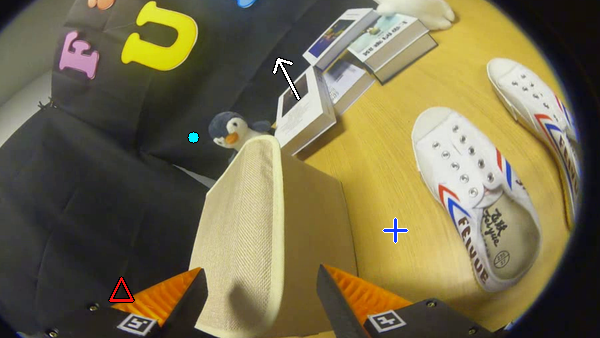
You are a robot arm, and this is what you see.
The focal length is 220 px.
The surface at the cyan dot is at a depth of 95 centimetres.
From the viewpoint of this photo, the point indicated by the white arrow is 72 centimetres away.
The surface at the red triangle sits 47 centimetres from the camera.
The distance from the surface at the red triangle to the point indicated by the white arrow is 114 centimetres.
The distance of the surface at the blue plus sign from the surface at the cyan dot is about 97 centimetres.
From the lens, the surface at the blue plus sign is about 26 centimetres away.
